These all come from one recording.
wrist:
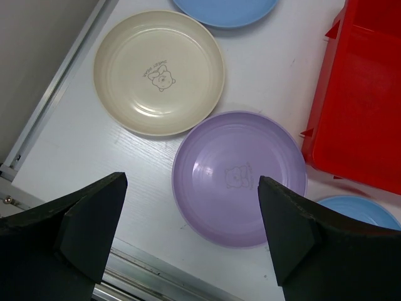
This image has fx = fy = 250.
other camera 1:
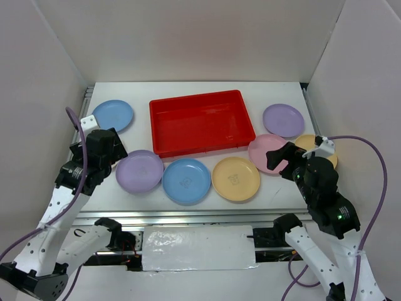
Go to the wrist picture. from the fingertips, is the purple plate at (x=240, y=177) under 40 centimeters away yep
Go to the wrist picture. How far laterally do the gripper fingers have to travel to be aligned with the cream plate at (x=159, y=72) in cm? 6.2 centimeters left
